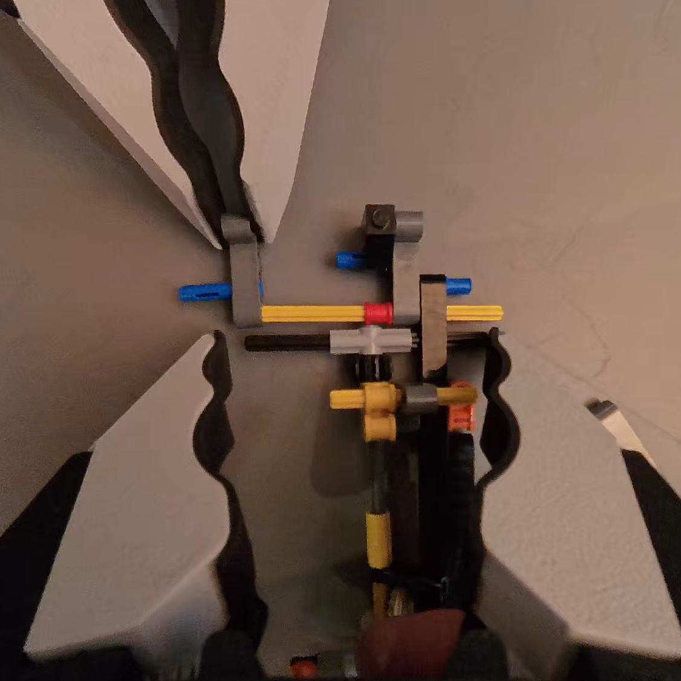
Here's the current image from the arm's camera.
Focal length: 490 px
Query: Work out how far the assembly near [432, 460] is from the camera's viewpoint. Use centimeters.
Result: 13.5 cm
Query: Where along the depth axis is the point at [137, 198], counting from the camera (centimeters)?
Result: 16.0 cm
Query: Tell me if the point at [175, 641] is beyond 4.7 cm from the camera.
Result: yes
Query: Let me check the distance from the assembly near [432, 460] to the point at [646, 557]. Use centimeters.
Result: 7.2 cm
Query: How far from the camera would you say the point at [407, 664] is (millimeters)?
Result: 98 mm
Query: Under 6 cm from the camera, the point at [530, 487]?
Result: no
